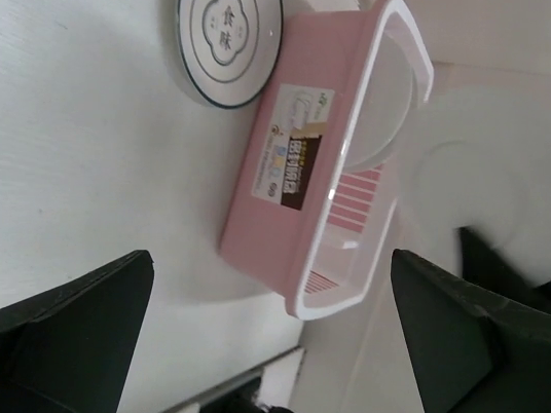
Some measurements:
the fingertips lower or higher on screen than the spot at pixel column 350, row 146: Lower.
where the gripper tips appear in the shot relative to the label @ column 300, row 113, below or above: Below.
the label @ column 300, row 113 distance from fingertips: 0.373 m.
